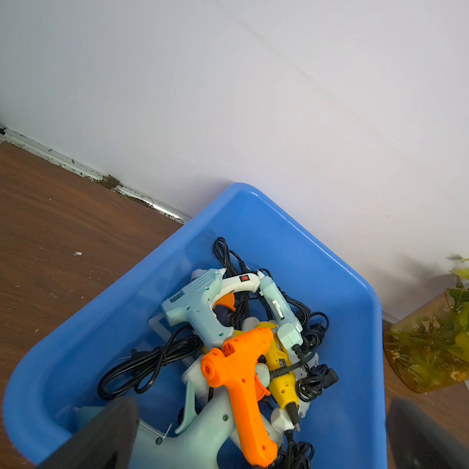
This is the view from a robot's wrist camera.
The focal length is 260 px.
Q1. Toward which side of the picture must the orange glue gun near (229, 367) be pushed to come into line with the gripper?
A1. Right

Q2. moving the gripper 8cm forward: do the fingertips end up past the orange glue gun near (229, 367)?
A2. Nope

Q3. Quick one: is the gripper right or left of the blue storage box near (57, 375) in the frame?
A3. Right

